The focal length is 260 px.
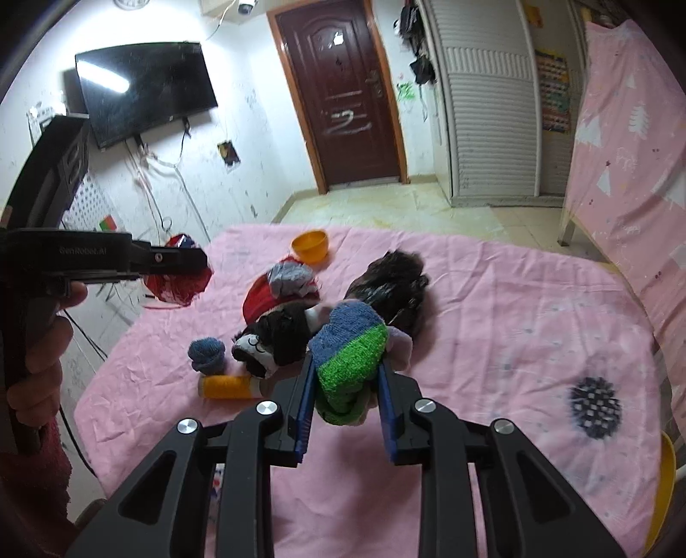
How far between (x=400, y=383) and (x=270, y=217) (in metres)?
2.264

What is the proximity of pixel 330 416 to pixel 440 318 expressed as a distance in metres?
0.123

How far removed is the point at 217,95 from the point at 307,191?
1406mm

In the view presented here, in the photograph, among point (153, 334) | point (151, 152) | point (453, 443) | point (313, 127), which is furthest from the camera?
point (313, 127)

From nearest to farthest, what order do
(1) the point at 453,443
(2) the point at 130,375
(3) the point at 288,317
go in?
(1) the point at 453,443
(3) the point at 288,317
(2) the point at 130,375

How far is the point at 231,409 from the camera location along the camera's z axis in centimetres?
16.8

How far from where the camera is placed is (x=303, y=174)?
2.423 meters

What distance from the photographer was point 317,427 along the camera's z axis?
15.0 centimetres

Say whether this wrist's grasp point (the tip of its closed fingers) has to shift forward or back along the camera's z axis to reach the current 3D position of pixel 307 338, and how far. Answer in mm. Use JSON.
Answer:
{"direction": "forward", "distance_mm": 37}

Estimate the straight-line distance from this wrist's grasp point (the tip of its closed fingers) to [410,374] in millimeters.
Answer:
58

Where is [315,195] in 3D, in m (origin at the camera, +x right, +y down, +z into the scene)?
(-0.296, -0.998, 2.552)

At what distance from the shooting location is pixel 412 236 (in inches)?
10.69

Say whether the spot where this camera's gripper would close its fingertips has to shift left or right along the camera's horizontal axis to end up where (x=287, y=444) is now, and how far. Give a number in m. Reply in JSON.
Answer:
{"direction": "left", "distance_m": 0.018}

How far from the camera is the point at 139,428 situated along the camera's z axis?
0.523 ft

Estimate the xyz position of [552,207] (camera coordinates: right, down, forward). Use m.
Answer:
(1.718, -0.708, 1.596)

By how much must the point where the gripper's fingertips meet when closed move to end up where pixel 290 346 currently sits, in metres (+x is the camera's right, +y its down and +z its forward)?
(-0.036, -0.002, 0.038)

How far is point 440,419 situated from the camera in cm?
6.9

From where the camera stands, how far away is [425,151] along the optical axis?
210.1 centimetres

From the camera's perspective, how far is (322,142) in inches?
86.48

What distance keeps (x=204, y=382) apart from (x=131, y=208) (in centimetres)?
114.7

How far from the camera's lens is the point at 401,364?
0.411ft

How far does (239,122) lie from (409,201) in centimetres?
152.4

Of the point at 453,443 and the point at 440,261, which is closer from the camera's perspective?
the point at 453,443

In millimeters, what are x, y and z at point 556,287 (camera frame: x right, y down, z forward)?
(189, -5, 179)

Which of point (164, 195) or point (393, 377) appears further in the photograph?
point (164, 195)

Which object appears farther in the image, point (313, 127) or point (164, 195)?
point (313, 127)

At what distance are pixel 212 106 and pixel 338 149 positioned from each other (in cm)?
132.3
